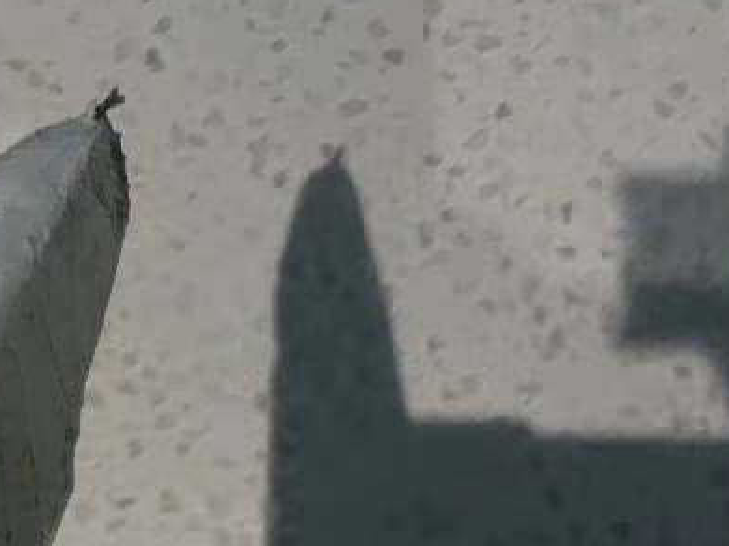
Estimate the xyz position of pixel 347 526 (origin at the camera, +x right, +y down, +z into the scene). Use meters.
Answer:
(-0.002, 0.037, 0.182)

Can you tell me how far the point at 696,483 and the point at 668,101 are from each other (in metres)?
0.058

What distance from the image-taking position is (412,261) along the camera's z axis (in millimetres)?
187

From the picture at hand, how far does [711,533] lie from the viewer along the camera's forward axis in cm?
17.3

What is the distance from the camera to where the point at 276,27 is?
0.197 m

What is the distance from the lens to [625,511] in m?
0.175

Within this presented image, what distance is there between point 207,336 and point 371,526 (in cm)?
3.8

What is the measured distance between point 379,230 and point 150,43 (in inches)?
1.95

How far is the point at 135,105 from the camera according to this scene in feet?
0.653

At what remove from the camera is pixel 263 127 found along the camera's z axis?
19.4 centimetres

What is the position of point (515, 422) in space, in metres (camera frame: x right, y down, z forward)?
(0.023, 0.022, 0.180)

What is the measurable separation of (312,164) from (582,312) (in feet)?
0.158

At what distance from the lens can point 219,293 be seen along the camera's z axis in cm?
19.2

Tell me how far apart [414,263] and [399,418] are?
0.023 meters

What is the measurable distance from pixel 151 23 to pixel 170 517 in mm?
79

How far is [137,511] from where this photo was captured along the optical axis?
189mm

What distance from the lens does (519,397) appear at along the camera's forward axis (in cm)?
18.1

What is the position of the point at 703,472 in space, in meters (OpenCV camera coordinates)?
(0.049, 0.029, 0.174)
